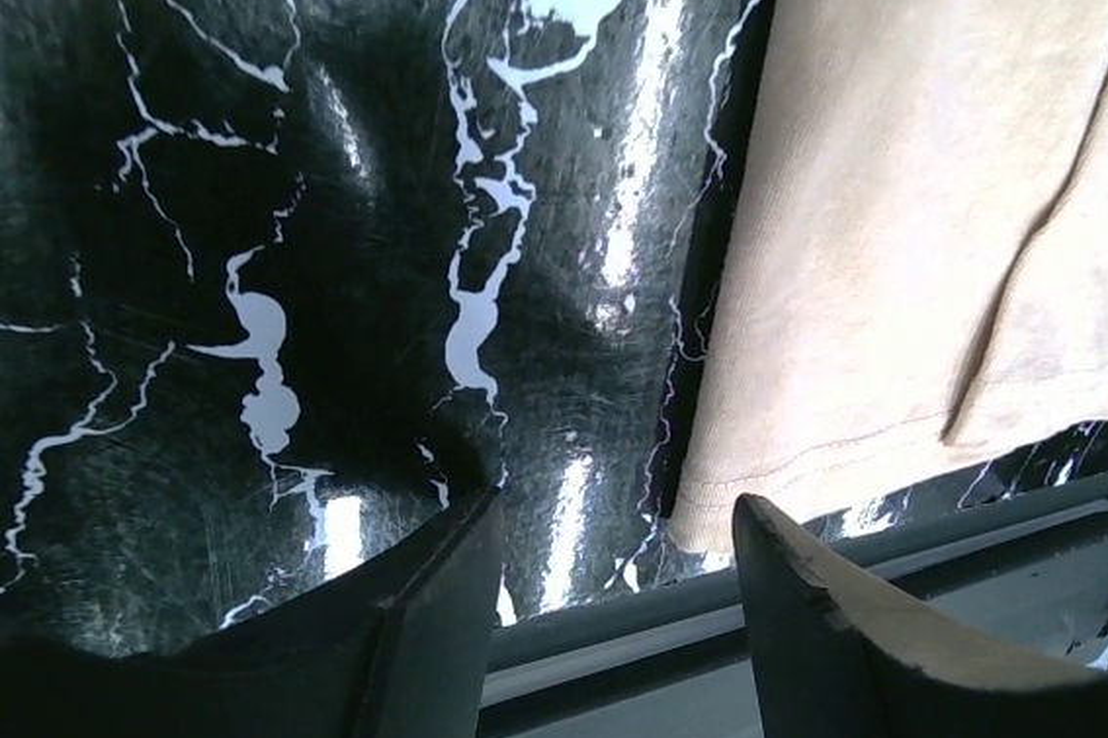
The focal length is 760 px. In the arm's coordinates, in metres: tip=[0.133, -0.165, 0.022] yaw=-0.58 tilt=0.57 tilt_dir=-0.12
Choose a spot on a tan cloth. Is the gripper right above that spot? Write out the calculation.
Tan cloth: pixel (991, 250)
Where the gripper would land: (582, 466)
Gap right in the picture ≈ 0.106 m
Gap up in the picture ≈ 0.029 m
Picture right, in the arm's axes = (cos(yaw), sin(yaw)) = (cos(-0.58), sin(-0.58)) = (0.836, -0.548)
Picture up, in the arm's axes = (-sin(yaw), cos(yaw)) = (0.548, 0.836)
Move = gap right × picture right + gap up × picture up = 0.106 × (0.836, -0.548) + 0.029 × (0.548, 0.836) = (0.105, -0.034) m
Goal = tip + move = (0.133, -0.165) + (0.105, -0.034) = (0.238, -0.199) m
Distance to move = √(0.105² + (-0.034)²) = 0.110 m
Lined up (within 0.02 m)? 0.110 ≥ 0.02, so no
